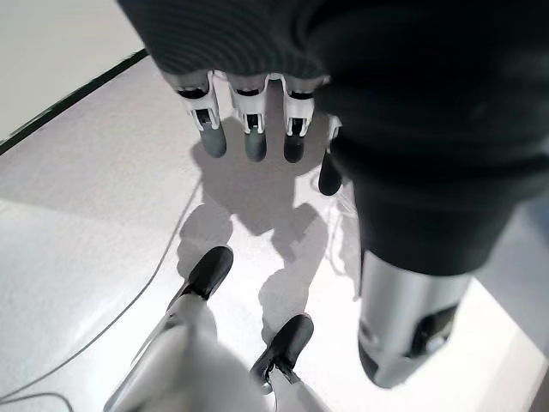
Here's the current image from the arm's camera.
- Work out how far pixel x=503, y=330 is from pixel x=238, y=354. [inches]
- 34.2 inches
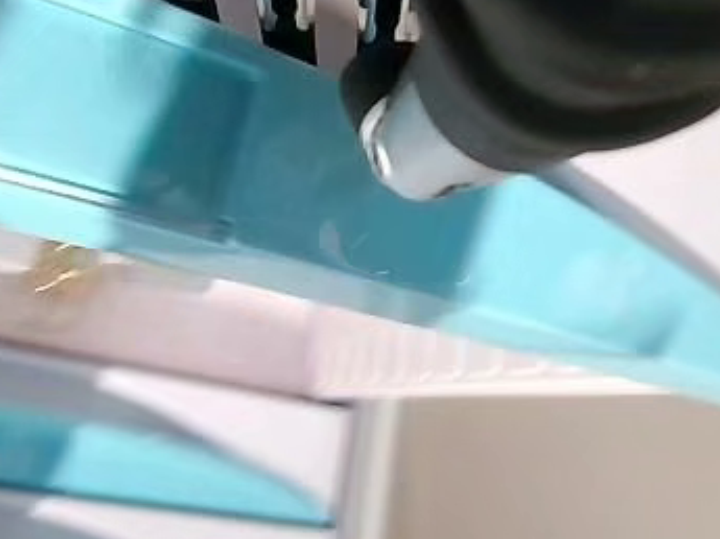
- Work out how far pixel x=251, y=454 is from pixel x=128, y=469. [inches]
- 2.8 inches
